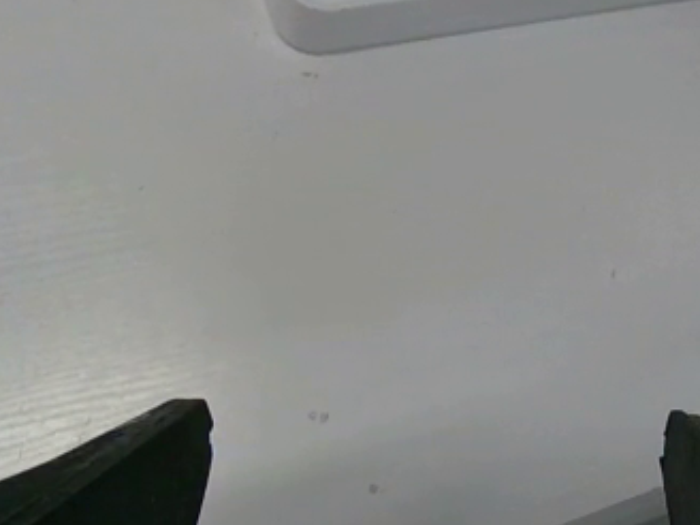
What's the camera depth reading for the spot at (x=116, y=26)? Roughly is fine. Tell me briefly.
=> 40 centimeters or so.
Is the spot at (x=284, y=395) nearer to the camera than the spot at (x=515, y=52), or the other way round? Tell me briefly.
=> The spot at (x=284, y=395), I think.
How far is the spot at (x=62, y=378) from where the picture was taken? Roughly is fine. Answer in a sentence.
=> I'd estimate 36 centimeters.
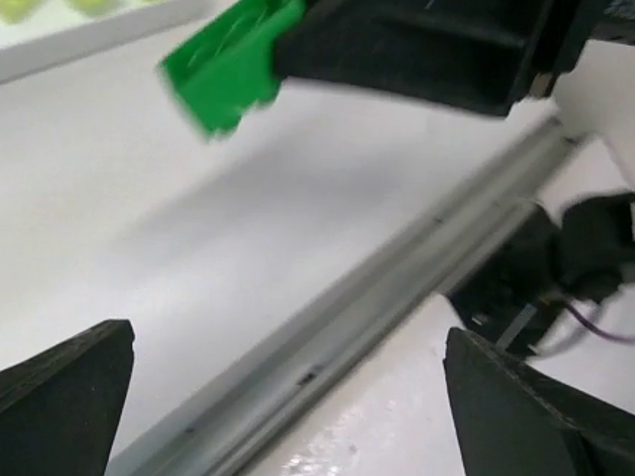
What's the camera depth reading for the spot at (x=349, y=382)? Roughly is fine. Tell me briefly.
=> 46 centimeters or so.
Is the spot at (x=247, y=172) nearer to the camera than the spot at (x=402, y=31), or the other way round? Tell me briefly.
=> The spot at (x=402, y=31), I think.
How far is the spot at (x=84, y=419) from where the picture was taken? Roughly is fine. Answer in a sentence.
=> I'd estimate 12 centimeters.
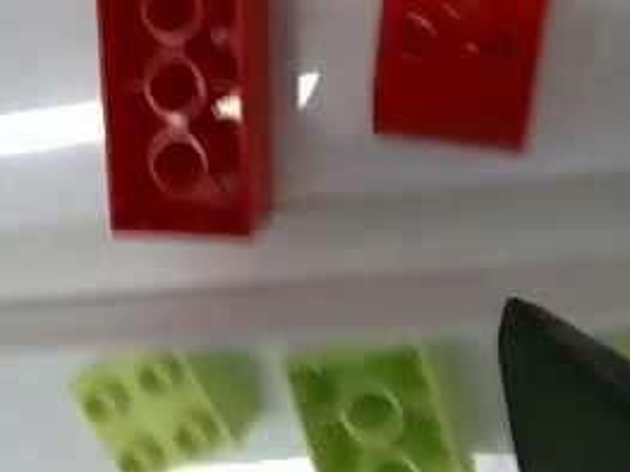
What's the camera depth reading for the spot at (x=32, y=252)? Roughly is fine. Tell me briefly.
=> 23 centimeters or so.
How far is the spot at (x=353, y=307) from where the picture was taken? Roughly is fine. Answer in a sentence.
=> I'd estimate 21 centimeters.
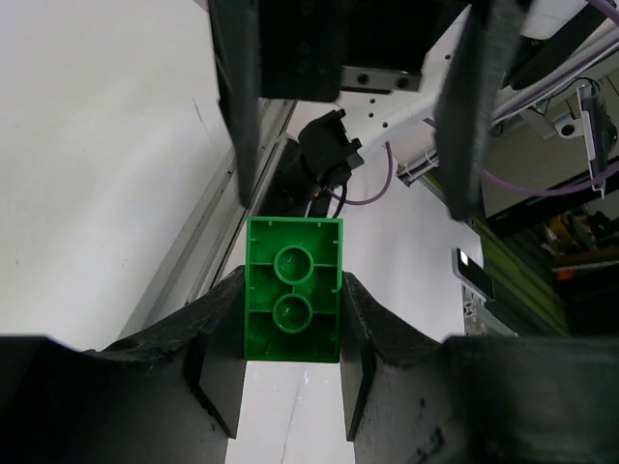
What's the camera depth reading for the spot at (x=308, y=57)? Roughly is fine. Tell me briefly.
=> 18 centimeters or so.
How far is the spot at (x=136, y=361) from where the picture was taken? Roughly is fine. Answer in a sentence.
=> I'd estimate 5 centimeters.
